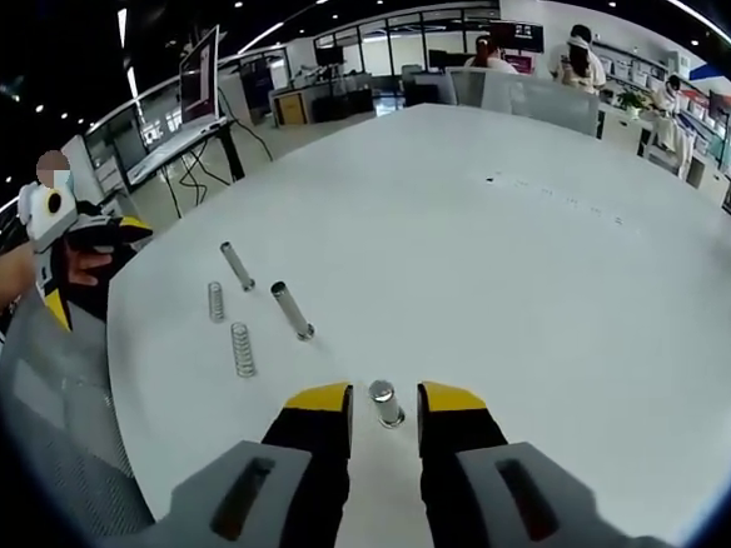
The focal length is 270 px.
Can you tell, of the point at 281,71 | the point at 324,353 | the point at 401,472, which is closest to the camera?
the point at 401,472

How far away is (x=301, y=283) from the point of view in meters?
0.266

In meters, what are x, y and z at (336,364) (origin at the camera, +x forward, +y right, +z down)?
(0.194, -0.023, 0.069)

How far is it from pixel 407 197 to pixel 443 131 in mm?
361

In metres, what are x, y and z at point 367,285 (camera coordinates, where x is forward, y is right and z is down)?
(0.248, 0.002, 0.011)

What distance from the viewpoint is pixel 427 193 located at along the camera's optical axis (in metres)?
0.355

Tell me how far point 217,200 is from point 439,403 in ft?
1.872

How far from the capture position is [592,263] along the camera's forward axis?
21.1 cm

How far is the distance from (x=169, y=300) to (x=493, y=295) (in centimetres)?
38.3

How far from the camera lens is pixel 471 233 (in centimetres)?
27.7

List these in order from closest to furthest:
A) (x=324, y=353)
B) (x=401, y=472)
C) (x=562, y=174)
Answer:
(x=401, y=472)
(x=324, y=353)
(x=562, y=174)

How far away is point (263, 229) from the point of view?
35.8cm

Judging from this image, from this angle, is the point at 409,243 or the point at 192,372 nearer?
the point at 192,372

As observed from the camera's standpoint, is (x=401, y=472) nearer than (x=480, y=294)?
Yes

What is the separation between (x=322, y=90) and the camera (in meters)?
3.826

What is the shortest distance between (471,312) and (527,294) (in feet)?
0.192

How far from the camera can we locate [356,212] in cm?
34.6

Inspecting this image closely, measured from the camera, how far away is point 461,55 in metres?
3.169

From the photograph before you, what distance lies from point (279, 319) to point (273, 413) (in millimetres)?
90

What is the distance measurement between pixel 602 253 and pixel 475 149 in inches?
13.65

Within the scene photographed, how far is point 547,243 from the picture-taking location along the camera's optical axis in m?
0.245

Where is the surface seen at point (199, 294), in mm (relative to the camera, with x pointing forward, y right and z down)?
(282, -205, 26)
